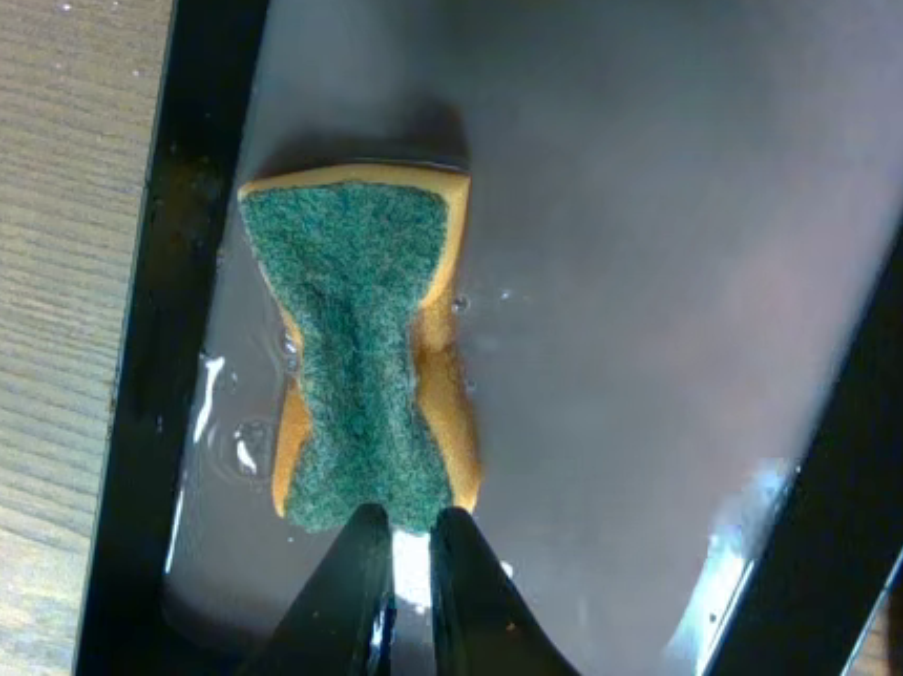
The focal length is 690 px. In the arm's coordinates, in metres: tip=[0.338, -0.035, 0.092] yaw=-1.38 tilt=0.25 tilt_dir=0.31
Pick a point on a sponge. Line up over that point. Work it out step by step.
Sponge: at (362, 374)
Going straight down, the gripper lands at: (416, 383)
Gap right in the image ≈ -0.012 m
Gap up in the image ≈ 0.001 m
Image right, in the arm's axes = (cos(yaw), sin(yaw)) = (cos(-1.38), sin(-1.38)) = (0.190, -0.982)
Image up, in the arm's axes = (-sin(yaw), cos(yaw)) = (0.982, 0.190)
Move = gap right * image right + gap up * image up = -0.012 * (0.190, -0.982) + 0.001 * (0.982, 0.190) = (-0.001, 0.012) m
Target = tip + move = (0.338, -0.035) + (-0.001, 0.012) = (0.337, -0.023) m
Distance to move = sqrt((-0.001)^2 + 0.012^2) = 0.012 m
Lined up already (within 0.02 m)? 0.012 < 0.02, so yes
